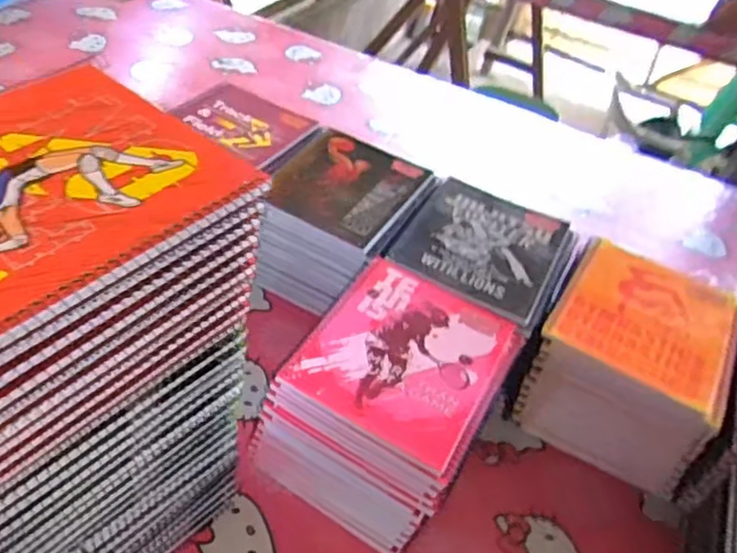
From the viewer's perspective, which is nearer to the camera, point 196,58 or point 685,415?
point 685,415

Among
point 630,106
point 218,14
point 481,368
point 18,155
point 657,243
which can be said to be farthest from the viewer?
point 630,106

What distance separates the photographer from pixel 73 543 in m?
0.357

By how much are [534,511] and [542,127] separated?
2.511 feet

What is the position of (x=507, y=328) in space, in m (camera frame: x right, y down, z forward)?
(0.123, 0.050, 0.647)

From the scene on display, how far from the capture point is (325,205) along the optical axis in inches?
27.85

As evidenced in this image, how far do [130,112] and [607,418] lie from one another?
526mm

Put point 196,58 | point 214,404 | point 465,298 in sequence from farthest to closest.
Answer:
point 196,58 → point 465,298 → point 214,404

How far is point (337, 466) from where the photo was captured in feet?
1.782

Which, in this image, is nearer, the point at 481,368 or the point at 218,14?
the point at 481,368

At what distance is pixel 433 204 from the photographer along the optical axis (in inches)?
30.31

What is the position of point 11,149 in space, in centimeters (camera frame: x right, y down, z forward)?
(-17.8, -6.4, 29.8)

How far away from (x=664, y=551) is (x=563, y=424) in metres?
0.134

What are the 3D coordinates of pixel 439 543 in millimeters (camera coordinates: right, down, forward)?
(58, 235, 584)

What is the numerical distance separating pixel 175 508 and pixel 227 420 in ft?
0.285

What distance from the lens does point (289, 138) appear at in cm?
80.4

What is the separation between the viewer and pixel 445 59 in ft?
7.715

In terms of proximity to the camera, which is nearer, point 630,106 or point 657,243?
point 657,243

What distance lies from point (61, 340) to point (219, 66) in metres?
0.999

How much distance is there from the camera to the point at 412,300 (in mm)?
641

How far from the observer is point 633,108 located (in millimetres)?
2456

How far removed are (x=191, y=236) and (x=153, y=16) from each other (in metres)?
1.172

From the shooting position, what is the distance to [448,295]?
25.89 inches
